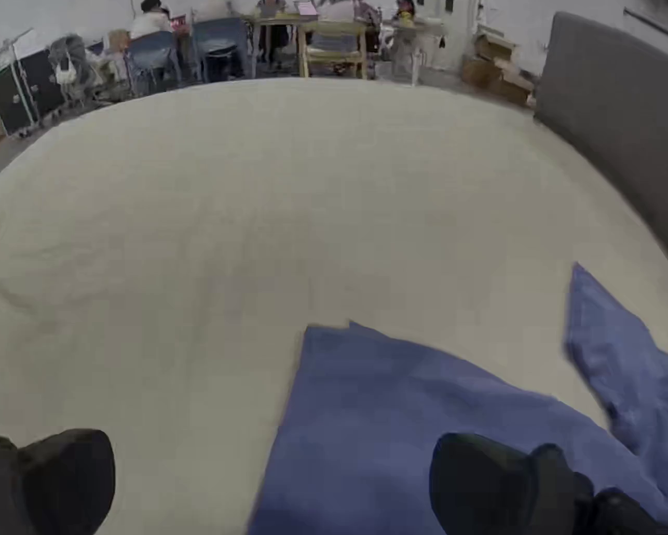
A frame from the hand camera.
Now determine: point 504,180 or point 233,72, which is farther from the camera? Point 233,72
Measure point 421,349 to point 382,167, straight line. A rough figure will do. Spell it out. Two hundred eighty-eight millimetres
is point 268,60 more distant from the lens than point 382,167 Yes
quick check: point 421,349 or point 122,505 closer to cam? Point 122,505
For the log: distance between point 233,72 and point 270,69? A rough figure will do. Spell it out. Seven hundred eighty-two millimetres
